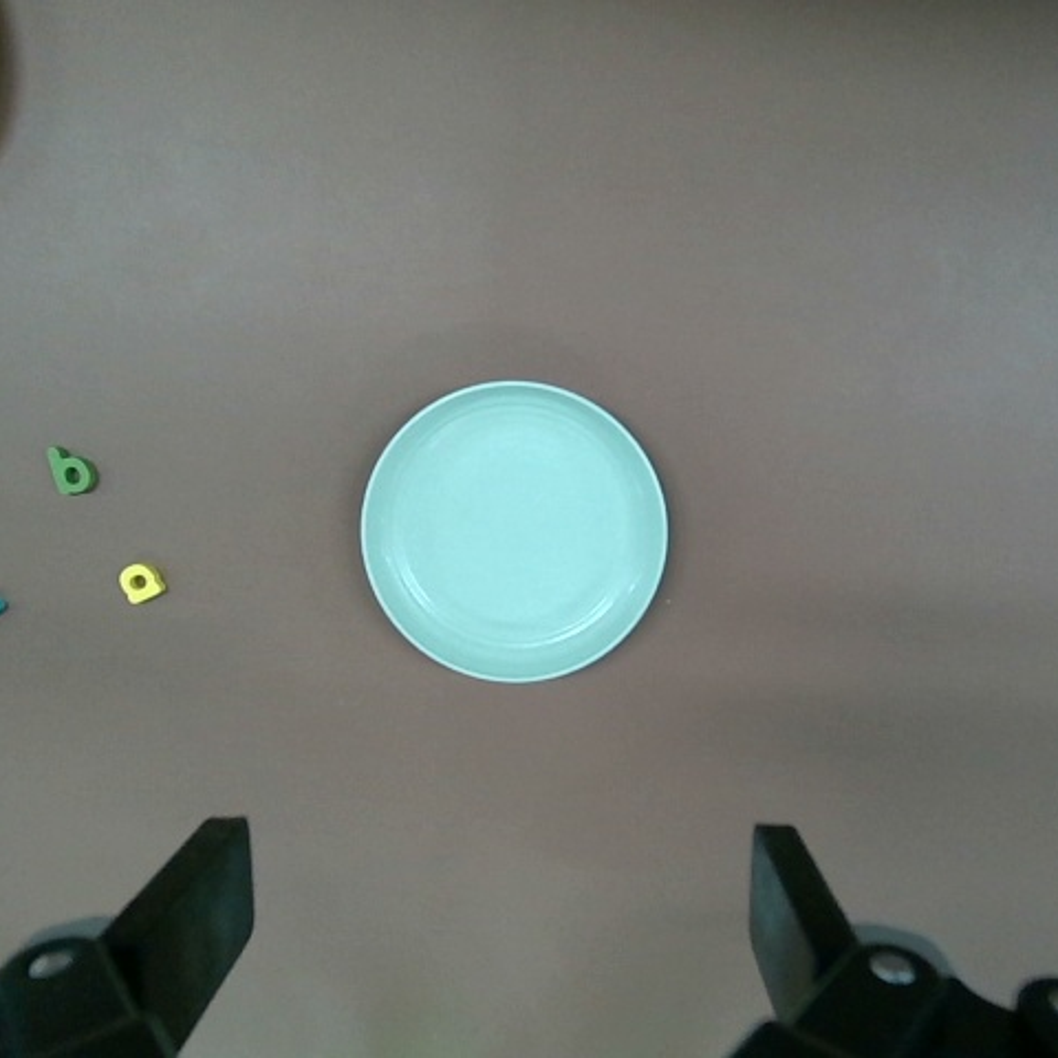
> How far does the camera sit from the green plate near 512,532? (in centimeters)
about 57.6 centimeters
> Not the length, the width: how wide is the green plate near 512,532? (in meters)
about 0.202 meters
